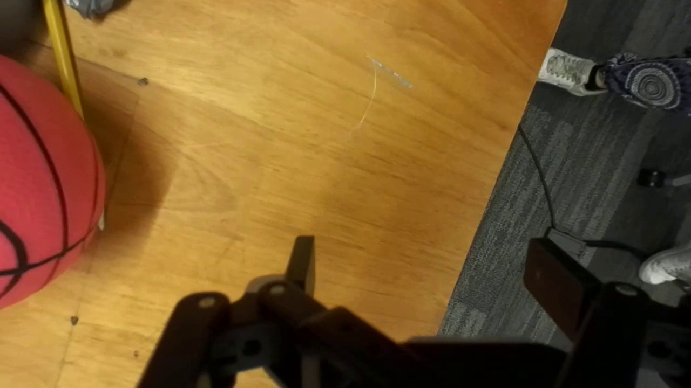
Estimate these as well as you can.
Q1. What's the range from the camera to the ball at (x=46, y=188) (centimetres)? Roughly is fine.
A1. Relative to the camera, the ball at (x=46, y=188) sits at a depth of 16 centimeters.

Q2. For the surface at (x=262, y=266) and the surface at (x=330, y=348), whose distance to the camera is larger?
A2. Of the surface at (x=262, y=266) and the surface at (x=330, y=348), the camera is farther from the surface at (x=262, y=266).

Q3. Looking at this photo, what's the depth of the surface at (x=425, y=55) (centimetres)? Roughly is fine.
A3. The camera's distance to the surface at (x=425, y=55) comes out to 25 centimeters.

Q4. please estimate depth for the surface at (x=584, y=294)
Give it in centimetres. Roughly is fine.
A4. In this image, the depth of the surface at (x=584, y=294) is roughly 12 centimeters.

